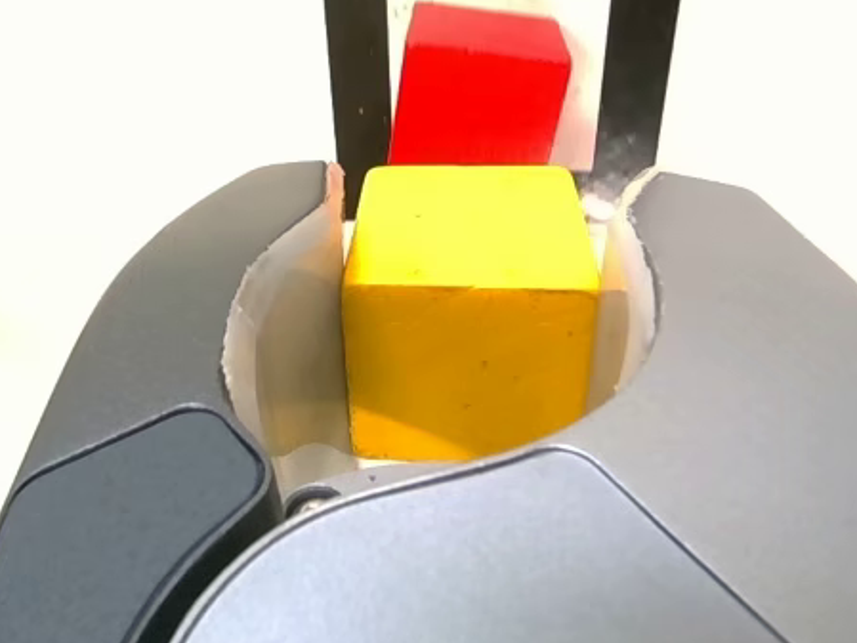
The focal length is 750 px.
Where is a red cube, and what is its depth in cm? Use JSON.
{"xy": [483, 71], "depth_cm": 17.7}
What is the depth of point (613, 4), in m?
0.204
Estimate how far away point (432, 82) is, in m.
0.180
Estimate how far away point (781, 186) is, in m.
0.225
